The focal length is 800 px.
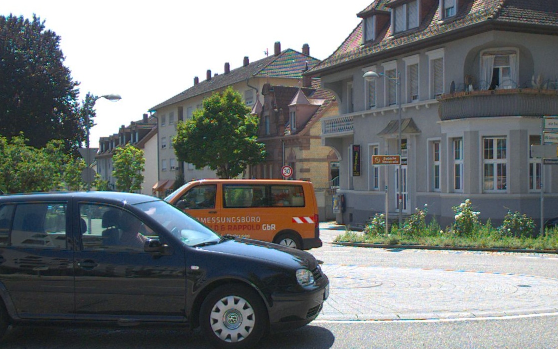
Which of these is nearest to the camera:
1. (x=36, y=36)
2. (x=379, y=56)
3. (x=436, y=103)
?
(x=436, y=103)

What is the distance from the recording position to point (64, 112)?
56.6 metres

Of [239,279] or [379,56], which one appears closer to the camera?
[239,279]

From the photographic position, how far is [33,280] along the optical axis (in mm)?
7691

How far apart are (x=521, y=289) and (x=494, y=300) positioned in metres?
1.85

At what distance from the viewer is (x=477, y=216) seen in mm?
25891

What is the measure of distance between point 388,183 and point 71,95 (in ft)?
88.7

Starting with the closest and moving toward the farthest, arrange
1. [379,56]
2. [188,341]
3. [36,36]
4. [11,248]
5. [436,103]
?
1. [188,341]
2. [11,248]
3. [436,103]
4. [379,56]
5. [36,36]

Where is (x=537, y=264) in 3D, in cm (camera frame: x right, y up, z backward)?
(624, -208, -1909)

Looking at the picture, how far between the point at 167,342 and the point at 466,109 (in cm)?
2632

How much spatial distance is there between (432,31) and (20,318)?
1200 inches

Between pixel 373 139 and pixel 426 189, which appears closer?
pixel 426 189

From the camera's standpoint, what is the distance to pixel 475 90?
3203cm

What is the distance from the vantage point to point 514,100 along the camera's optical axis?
3160 cm

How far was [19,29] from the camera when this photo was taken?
56.9 m

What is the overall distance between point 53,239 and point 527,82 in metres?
28.5

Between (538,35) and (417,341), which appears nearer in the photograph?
(417,341)

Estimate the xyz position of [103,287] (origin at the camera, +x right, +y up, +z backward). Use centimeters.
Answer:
(-163, -100, -756)

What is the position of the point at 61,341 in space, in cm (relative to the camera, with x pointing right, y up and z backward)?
(-217, -160, -814)

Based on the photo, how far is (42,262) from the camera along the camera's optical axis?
7664 mm

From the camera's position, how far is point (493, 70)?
38143 millimetres

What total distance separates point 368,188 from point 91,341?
112 ft

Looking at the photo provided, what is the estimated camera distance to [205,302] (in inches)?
294
